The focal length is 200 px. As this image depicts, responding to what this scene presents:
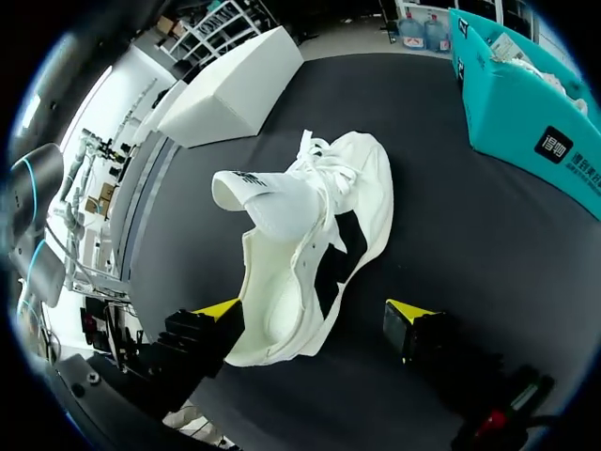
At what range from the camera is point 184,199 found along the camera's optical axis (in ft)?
1.427

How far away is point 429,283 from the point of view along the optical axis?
0.188 meters

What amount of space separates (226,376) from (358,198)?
36.1cm

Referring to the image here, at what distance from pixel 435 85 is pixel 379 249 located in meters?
0.332

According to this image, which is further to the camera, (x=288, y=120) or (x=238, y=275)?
(x=288, y=120)

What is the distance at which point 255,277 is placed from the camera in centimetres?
18.7

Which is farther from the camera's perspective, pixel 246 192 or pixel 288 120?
pixel 288 120

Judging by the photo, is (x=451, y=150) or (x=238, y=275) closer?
(x=451, y=150)

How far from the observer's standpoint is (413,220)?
0.701ft

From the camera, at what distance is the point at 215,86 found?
0.253 metres

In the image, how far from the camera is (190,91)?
35.9cm

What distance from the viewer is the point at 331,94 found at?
32.4cm

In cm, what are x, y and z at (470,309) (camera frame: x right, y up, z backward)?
(17.6, -8.9, -15.9)

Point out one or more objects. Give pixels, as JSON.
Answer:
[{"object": "teal shoebox", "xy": [526, 113]}, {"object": "white shoe", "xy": [310, 234]}]

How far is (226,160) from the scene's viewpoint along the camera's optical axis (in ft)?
1.288

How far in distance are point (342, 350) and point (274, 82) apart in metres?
0.524

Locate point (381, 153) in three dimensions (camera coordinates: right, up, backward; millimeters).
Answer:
(78, 90, -208)

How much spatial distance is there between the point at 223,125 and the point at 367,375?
0.511 metres
